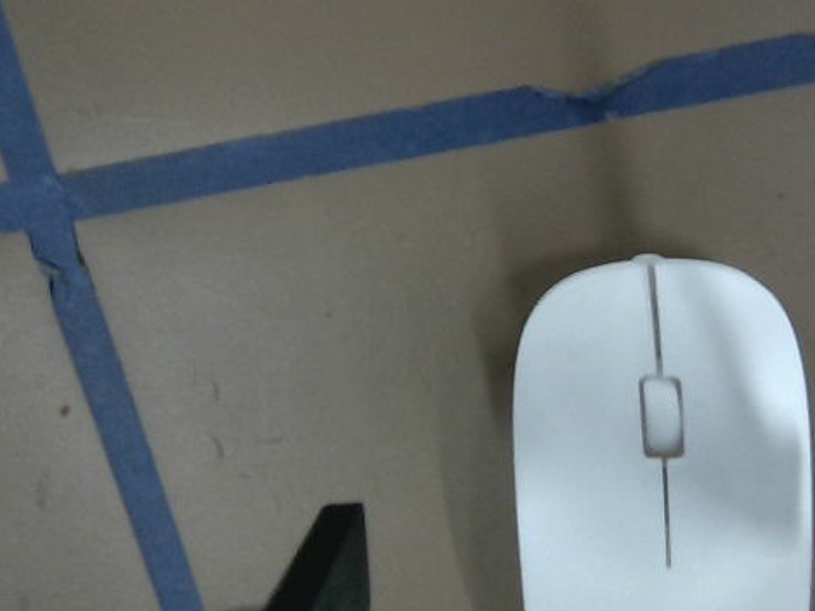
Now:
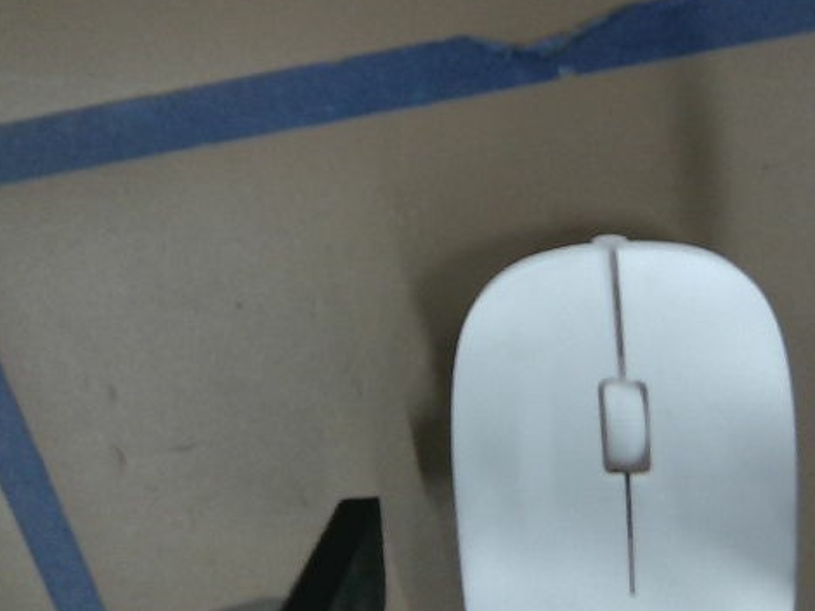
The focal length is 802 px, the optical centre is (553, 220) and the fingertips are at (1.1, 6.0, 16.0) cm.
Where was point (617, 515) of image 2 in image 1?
[655, 494]
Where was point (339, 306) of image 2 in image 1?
[413, 315]
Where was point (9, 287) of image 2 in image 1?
[134, 298]
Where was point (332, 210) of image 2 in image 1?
[410, 233]
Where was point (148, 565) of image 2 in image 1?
[237, 547]
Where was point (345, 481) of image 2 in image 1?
[413, 470]
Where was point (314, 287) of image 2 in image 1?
[393, 299]
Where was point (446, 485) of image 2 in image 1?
[504, 473]
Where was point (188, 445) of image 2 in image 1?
[278, 438]
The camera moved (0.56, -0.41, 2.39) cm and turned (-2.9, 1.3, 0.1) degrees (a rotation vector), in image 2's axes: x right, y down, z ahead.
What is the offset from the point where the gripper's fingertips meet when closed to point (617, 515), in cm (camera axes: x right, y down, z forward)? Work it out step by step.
In image 1: (655, 494)
Lens distortion: small
With the camera's turn undone = (655, 494) rotated by (2.9, -1.3, -0.1) degrees = (636, 449)
Shift in y = 449 − 515 = -66 px
Pixels from centre = 449 − 220 = 229 px
Depth = (focal length × move down − pixels from centre × move ahead) ÷ shift = (802 × (-0.41) − 229 × 2.39) ÷ (-66) = (-328.82 − 547.31) ÷ (-66) = -876.13 ÷ (-66) = 13.3 cm
Right of the camera = (x − centre x) × depth ÷ focal length = (617 − 553) × 13.3 ÷ 802 = 1.1 cm
Down from the camera = (y − centre y) × depth ÷ focal length = (515 − 220) × 13.3 ÷ 802 = 4.9 cm
From the fingertips = (right, down, depth) − fingertips = (1.1, 4.9, 13.3) − (1.1, 6.0, 16.0) = (0.0, -1.1, -2.7) cm
Between the fingers? maybe
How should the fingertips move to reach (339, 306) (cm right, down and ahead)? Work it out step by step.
In image 1: (413, 315)
Lens distortion: small
With the camera's turn undone = (413, 315) rotated by (2.9, -1.3, -0.1) degrees = (395, 275)
Shift in x = 395 − 339 = 56 px
Pixels from centre = 395 − 553 = -158 px
Depth = (focal length × move right − pixels from centre × move ahead) ÷ shift = (802 × 0.56 − (-158) × 2.39) ÷ 56 = (449.12 − (-377.62)) ÷ 56 = 826.74 ÷ 56 = 14.8 cm
Right of the camera = (x − centre x) × depth ÷ focal length = (339 − 553) × 14.8 ÷ 802 = -3.9 cm
Down from the camera = (y − centre y) × depth ÷ focal length = (306 − 220) × 14.8 ÷ 802 = 1.6 cm
From the fingertips = (right, down, depth) − fingertips = (-3.9, 1.6, 14.8) − (1.1, 6.0, 16.0) = (-5.0, -4.4, -1.2) cm
Between the fingers? no
